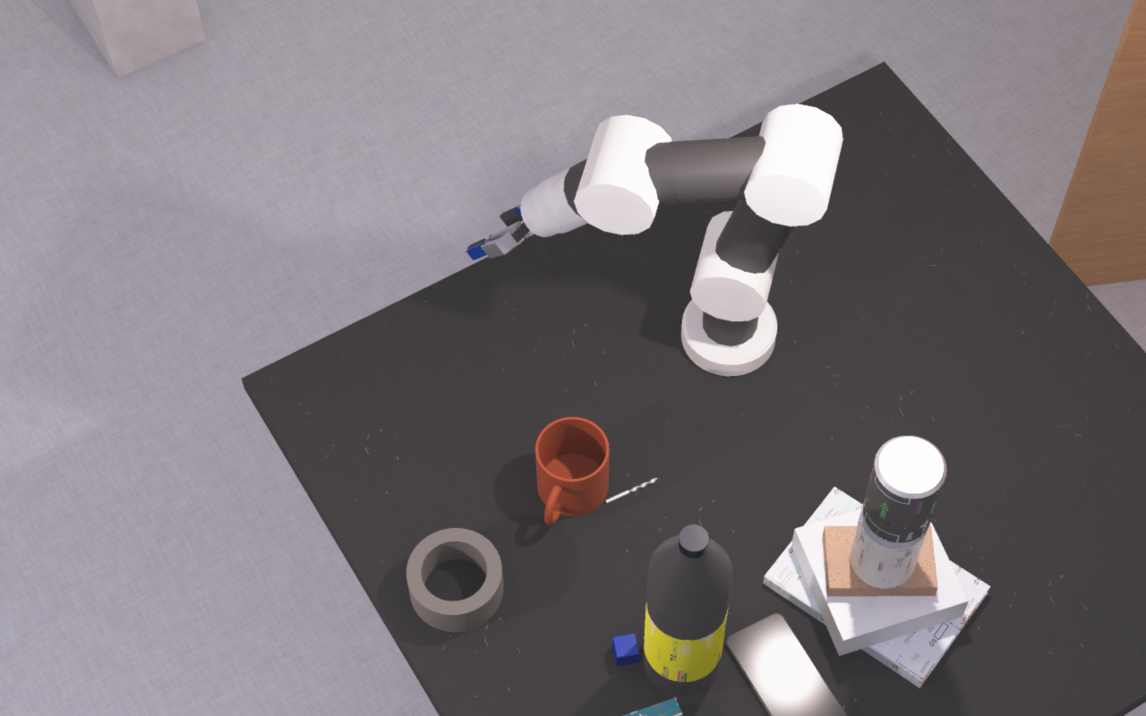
### Which one's nearer, the mug located at (x=571, y=467) or the can located at (x=903, y=489)?
The can.

### quick q: the bottle located at (x=686, y=611) under 3 m from the cam? (Y/N)
Y.

### please estimate depth for the spot at (x=1102, y=500)
Use meters.
Approx. 2.30 m.

### Now determine: the spot at (x=346, y=207) or the spot at (x=318, y=385), which is farther from the camera?
The spot at (x=346, y=207).

### what is distance of the spot at (x=698, y=387) to the camera
Use meters.
Approx. 2.38 m.

### How far is the spot at (x=719, y=208) from where the picture was taken? Use meters.
Approx. 2.53 m.

### If I'm looking through this camera, how far away is the spot at (x=849, y=152)? Use meters.
Approx. 2.58 m.

